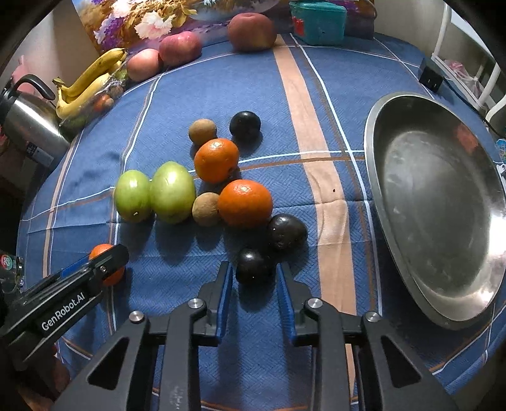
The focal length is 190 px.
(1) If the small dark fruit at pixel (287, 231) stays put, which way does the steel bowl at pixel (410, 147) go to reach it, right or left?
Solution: left
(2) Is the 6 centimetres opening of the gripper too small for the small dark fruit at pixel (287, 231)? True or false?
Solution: false
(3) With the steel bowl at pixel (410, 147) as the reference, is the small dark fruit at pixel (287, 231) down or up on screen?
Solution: down
